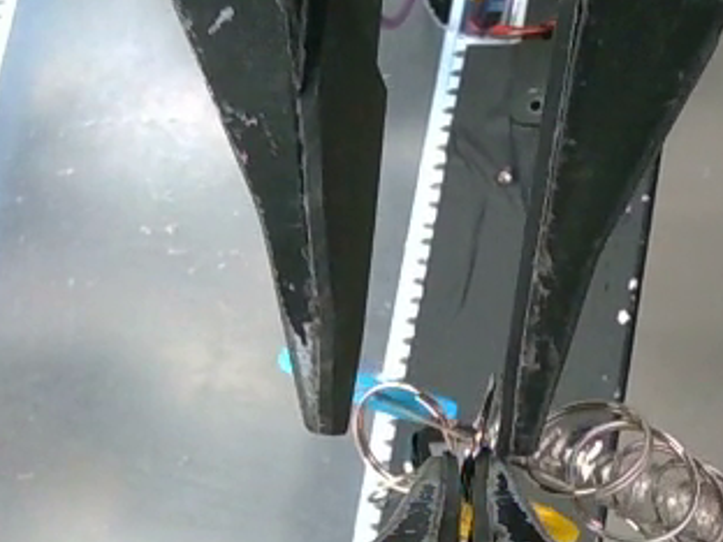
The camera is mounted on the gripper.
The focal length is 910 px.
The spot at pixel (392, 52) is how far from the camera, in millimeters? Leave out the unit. 537
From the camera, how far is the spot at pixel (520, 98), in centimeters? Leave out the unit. 48.4
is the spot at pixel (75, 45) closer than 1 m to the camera Yep.
